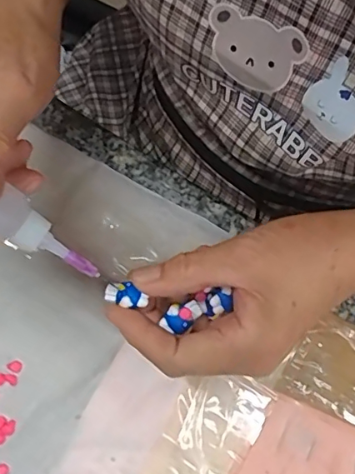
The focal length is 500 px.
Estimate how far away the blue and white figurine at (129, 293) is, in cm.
25.3
